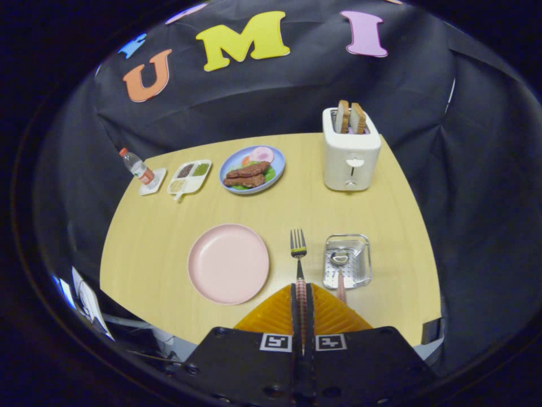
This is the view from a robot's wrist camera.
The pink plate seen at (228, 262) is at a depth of 39.1 centimeters.
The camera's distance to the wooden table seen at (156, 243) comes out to 47.2 centimeters.
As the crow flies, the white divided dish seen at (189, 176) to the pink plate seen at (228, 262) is 37.0 centimeters.
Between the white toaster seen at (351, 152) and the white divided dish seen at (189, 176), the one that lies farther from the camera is the white divided dish.
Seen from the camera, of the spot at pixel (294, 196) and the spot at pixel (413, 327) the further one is the spot at pixel (294, 196).
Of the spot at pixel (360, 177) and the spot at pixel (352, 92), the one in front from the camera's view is the spot at pixel (360, 177).
